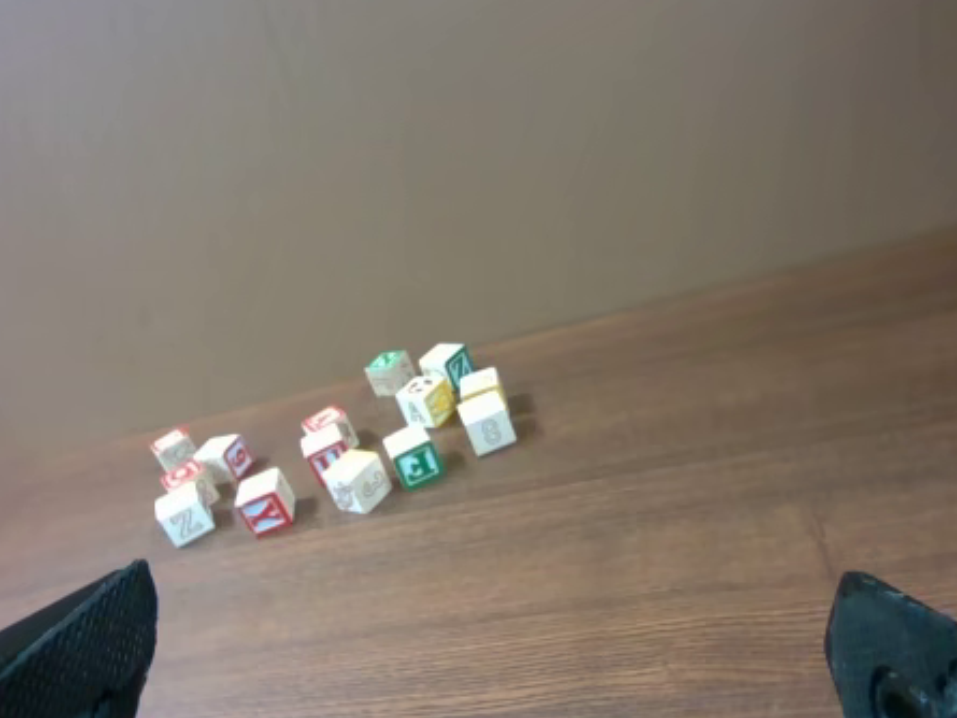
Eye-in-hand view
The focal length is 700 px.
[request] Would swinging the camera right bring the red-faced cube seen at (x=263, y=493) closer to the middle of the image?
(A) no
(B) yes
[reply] (A) no
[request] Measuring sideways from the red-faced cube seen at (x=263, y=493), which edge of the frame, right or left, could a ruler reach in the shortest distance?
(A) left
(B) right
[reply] (A) left
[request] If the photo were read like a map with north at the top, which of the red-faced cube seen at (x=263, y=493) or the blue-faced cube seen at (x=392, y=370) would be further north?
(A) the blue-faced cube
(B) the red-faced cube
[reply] (A) the blue-faced cube
